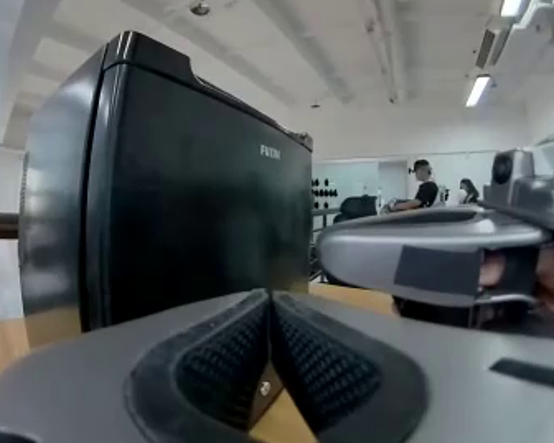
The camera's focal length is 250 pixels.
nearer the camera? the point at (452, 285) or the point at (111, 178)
The point at (452, 285).
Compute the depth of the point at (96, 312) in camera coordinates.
About 16.4 cm.
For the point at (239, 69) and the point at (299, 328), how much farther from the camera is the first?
About 411.6 cm.
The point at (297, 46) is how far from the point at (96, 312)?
About 426.4 cm.
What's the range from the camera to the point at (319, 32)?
About 300.1 cm.
